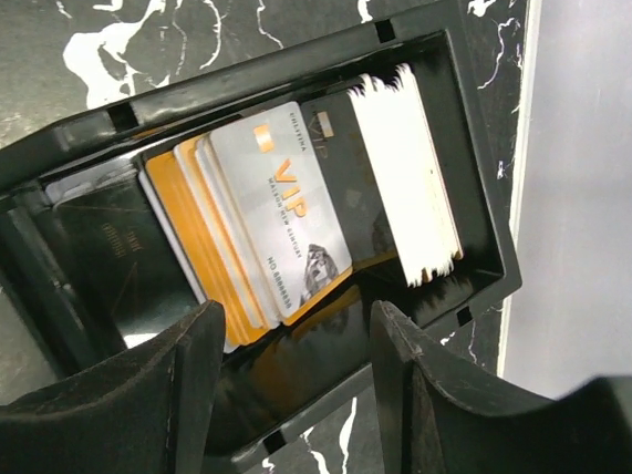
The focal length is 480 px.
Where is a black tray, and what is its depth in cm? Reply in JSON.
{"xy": [216, 90], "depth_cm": 13.8}
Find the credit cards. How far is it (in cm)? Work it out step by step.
Pixel: (282, 210)
Opposite edges: (251, 116), (317, 295)
Span in pixels = √((317 - 251)² + (295 - 116)²) = 191 px
Actual span ≈ 8.5 cm
Depth = focal length × actual span / span in pixels = 480 × 8.5 / 191 = 21.4 cm
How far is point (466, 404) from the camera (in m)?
0.064
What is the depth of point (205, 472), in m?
0.160
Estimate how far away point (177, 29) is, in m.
0.203
